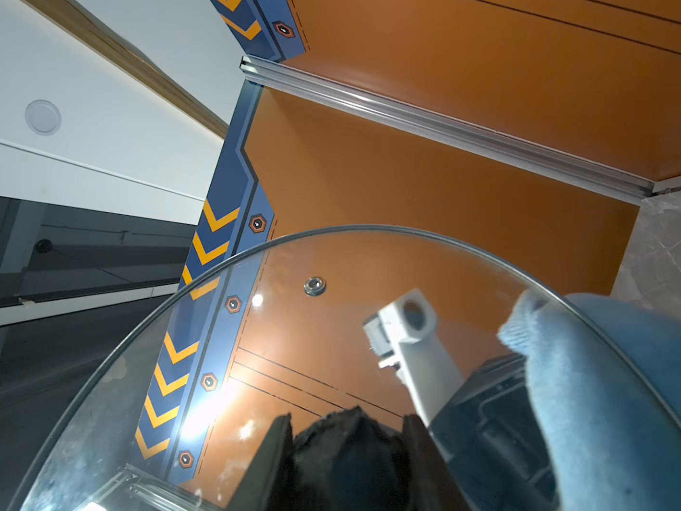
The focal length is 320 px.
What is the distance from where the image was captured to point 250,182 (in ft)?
2.66

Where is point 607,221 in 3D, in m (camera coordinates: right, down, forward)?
(0.588, -0.070, 0.694)

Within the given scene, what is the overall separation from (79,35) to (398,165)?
5.112ft

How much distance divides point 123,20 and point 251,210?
4.606 ft

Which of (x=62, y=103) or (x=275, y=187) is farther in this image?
(x=62, y=103)

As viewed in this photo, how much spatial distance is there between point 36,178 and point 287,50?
146.8cm

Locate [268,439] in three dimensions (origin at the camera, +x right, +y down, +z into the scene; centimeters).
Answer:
(-1.8, 4.3, 8.3)

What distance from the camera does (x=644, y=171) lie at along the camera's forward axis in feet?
2.07

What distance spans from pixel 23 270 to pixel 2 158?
870mm

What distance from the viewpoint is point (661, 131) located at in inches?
19.78

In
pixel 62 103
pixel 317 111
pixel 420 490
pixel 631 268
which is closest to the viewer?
pixel 420 490

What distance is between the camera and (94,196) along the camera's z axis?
176.6 cm

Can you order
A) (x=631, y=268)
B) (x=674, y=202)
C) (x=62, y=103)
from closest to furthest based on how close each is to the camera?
(x=674, y=202), (x=631, y=268), (x=62, y=103)

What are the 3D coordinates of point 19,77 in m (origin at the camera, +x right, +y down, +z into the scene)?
(-1.239, -0.642, 1.266)

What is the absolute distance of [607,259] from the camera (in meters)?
0.69

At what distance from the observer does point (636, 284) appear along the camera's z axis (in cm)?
59.2

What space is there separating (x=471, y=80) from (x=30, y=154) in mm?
1778

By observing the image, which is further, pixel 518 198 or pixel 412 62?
pixel 518 198

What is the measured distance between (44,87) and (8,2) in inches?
10.91

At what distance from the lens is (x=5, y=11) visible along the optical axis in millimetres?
1154

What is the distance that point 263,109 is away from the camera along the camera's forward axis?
808 mm

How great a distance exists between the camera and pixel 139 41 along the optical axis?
1.63 meters

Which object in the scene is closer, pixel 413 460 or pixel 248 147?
pixel 413 460
